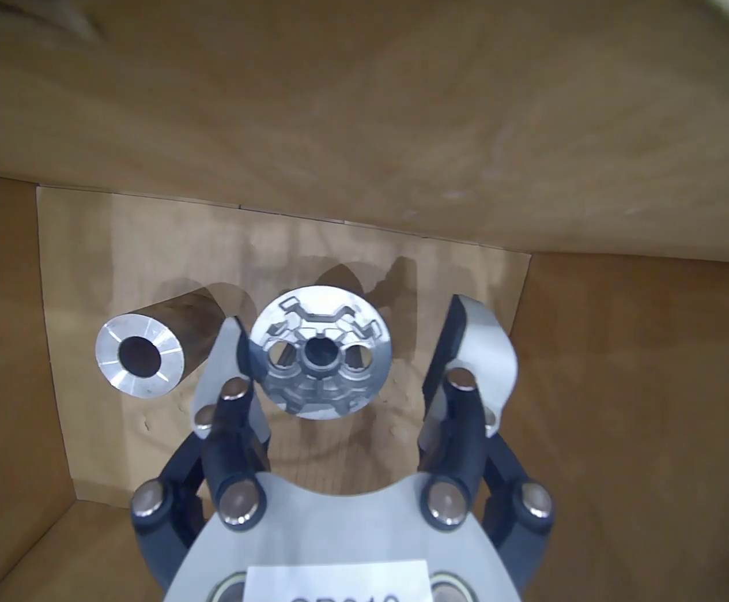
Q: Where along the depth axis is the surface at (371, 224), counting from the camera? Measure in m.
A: 0.152
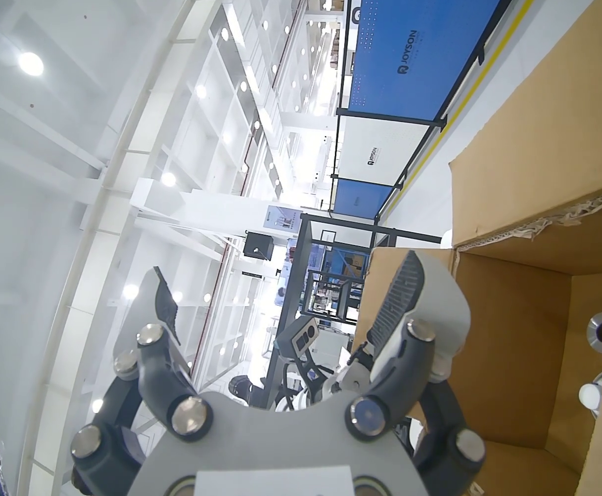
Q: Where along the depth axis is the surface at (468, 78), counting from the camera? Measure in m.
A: 2.094
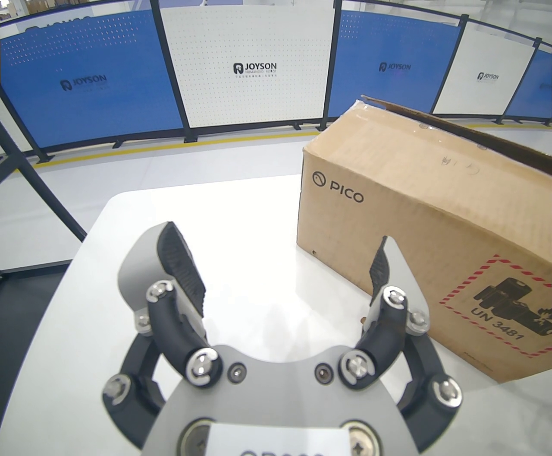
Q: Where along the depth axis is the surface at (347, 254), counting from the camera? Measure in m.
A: 0.272
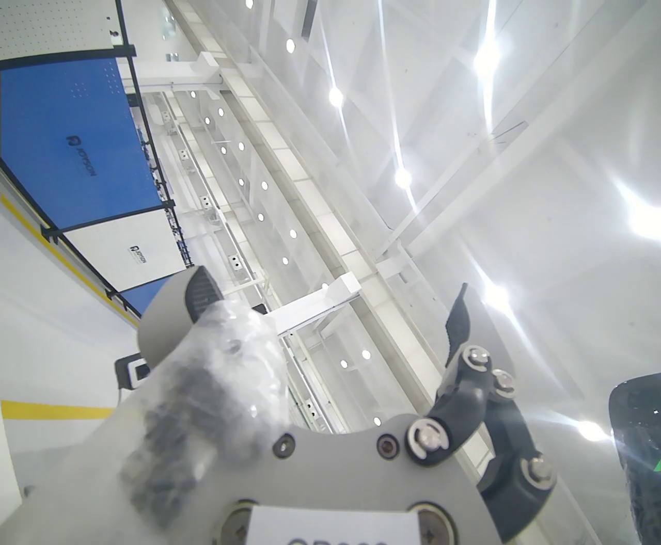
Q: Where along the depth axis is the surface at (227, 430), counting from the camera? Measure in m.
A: 0.064
